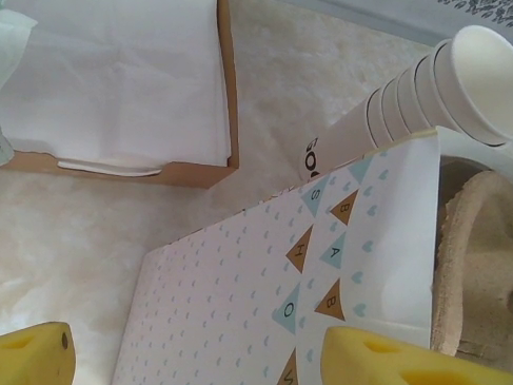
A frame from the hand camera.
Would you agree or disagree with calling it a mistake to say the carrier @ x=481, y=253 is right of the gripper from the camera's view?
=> disagree
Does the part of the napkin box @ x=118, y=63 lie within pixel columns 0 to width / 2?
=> yes
